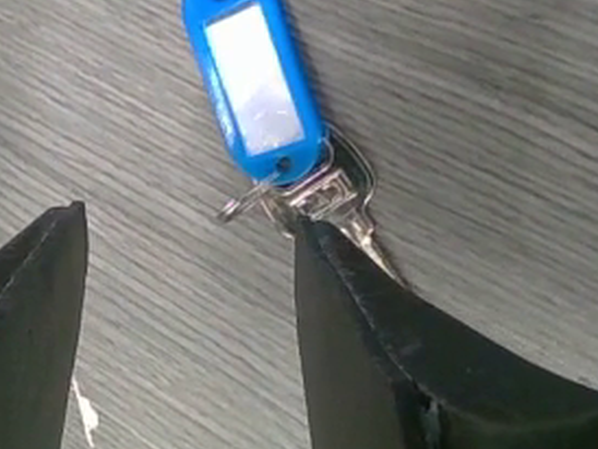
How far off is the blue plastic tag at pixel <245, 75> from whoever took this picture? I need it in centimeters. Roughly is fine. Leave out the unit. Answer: 17
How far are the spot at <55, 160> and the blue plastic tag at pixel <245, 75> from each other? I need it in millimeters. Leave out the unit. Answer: 62
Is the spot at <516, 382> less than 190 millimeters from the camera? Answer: yes
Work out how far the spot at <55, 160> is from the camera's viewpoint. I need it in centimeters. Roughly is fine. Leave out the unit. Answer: 21
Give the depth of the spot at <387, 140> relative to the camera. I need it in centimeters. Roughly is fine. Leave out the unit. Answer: 17
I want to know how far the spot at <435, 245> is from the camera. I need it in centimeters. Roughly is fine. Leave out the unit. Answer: 17
